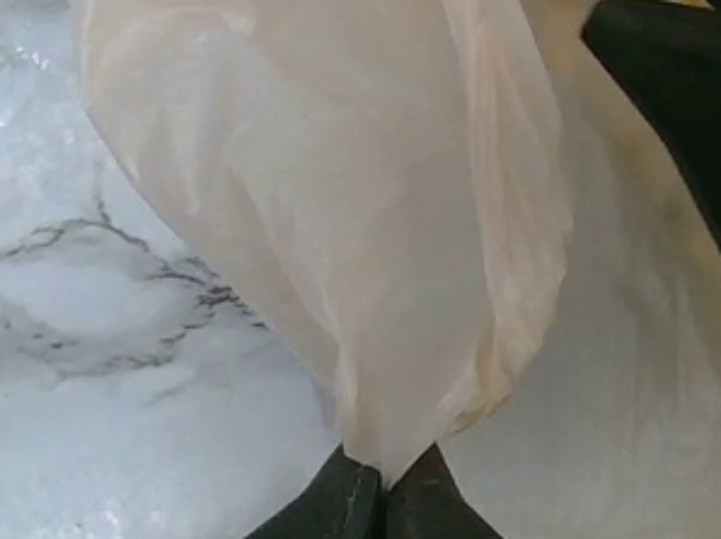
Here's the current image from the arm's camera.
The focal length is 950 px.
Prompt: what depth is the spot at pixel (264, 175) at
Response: 198 millimeters

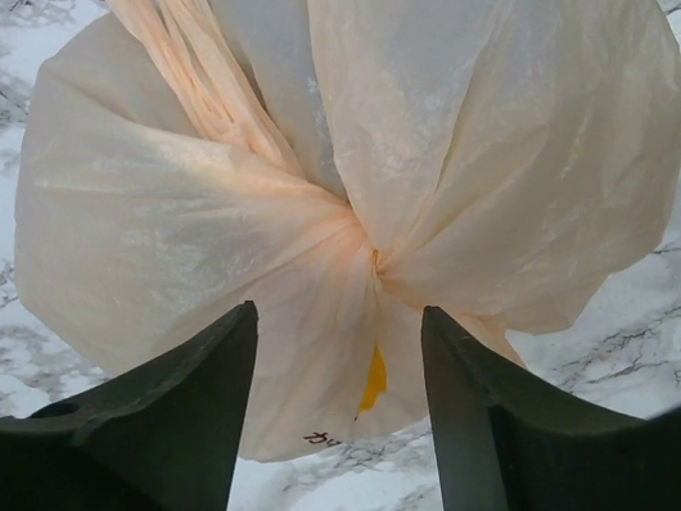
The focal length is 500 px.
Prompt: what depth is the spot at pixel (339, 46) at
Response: 158 millimeters

